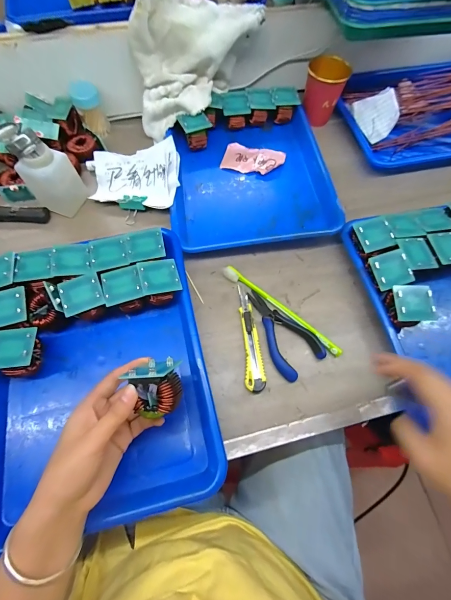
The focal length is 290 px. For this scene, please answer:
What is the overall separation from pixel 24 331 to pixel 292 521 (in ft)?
1.331

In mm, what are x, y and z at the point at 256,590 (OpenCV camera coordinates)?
(31, 288, 284)

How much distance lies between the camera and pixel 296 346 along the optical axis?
0.374m

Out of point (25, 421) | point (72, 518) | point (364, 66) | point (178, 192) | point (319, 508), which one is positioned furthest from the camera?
point (364, 66)

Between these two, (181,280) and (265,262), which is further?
(265,262)

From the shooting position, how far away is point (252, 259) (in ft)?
1.400

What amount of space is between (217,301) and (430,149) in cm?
48.0

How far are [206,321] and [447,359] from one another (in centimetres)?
31.5

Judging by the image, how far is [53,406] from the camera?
34.4cm

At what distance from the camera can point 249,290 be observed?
0.400 m

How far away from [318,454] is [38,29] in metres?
0.739

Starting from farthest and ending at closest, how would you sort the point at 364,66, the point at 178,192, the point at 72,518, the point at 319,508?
the point at 364,66 > the point at 178,192 > the point at 319,508 > the point at 72,518

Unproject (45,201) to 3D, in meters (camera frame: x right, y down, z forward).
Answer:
(-0.273, -0.150, 0.436)

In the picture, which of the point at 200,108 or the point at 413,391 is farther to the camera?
the point at 200,108

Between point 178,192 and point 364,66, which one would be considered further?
point 364,66

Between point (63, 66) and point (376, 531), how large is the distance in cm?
159.3

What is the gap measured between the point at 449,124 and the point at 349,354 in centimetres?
48.4

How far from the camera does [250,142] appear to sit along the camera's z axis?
529 millimetres

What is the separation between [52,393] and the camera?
0.351 metres

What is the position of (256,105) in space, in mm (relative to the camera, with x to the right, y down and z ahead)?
(55, -342, 504)

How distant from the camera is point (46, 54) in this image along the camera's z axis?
478 mm

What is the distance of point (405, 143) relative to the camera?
0.523 metres

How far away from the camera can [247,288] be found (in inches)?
15.82
